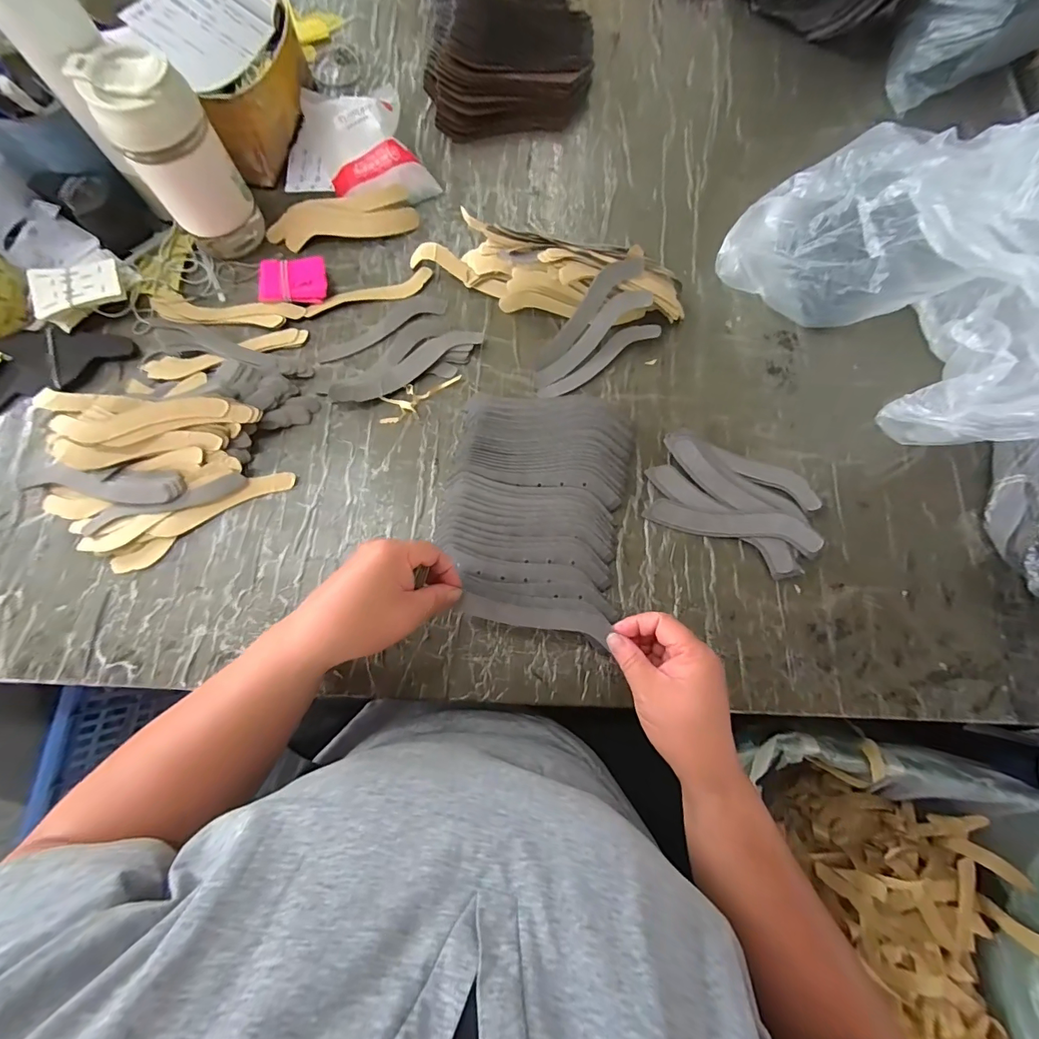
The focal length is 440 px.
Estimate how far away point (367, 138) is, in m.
0.501
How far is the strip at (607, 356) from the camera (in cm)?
47.0
